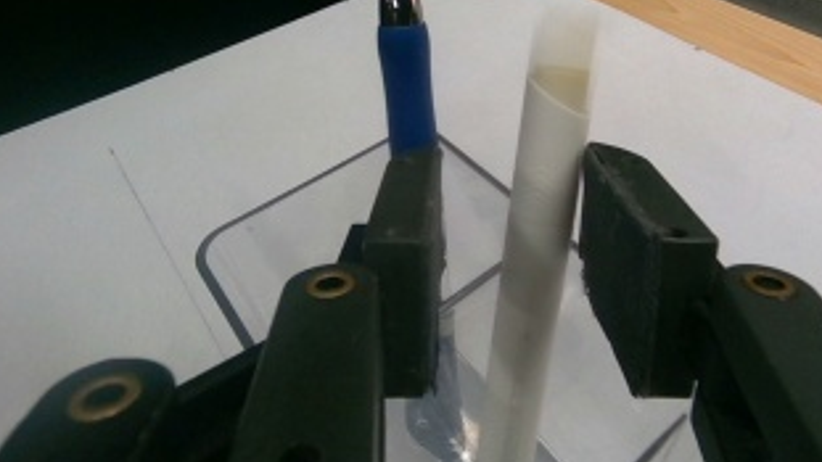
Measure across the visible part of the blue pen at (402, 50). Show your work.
True span ≈ 1.1 cm
Edges: (378, 52), (429, 48)
Apparent span = √((429 − 378)² + (52 − 48)²) = 51 px
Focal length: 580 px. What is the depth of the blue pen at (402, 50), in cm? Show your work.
Distance from the camera = focal length × true span / apparent span = 580 × 1.1 / 51 = 12.5 cm
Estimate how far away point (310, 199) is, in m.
0.13
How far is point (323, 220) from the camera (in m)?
0.14
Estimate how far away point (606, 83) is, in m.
0.32
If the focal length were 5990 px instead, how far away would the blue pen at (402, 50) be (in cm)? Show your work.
Distance from the camera = focal length × true span / apparent span = 5990 × 1.1 / 51 = 129.2 cm
